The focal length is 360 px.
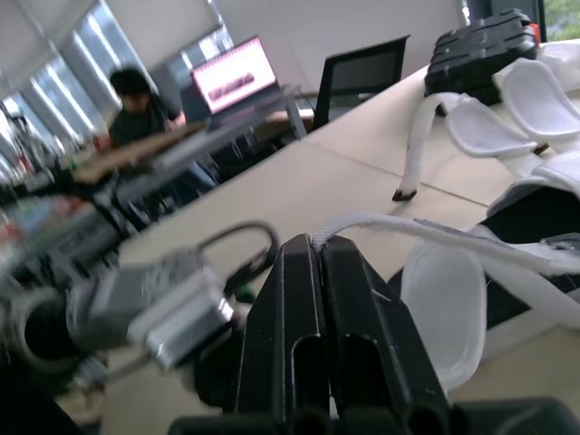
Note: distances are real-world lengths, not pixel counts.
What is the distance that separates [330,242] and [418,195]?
1.126 feet

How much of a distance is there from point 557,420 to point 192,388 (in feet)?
0.706

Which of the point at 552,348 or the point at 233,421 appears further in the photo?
the point at 552,348

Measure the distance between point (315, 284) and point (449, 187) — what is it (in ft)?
1.183

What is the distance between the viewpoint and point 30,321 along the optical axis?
28.6 centimetres

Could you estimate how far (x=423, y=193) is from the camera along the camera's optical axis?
0.400 m

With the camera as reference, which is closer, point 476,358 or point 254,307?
point 254,307

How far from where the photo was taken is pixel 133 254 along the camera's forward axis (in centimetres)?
69.1

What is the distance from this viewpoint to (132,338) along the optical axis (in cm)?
21.6

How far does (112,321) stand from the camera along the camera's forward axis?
0.250 meters

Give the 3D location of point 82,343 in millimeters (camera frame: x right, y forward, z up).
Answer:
(-166, 276, -100)

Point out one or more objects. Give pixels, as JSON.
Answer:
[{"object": "white strap", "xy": [406, 225]}]

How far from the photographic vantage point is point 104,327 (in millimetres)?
257

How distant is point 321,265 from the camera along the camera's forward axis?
8.1 centimetres

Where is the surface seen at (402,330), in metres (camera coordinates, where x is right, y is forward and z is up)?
(0.020, 0.065, -0.021)

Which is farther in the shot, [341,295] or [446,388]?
[446,388]

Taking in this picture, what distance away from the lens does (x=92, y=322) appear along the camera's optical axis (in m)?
0.260

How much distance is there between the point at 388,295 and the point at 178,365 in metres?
0.173
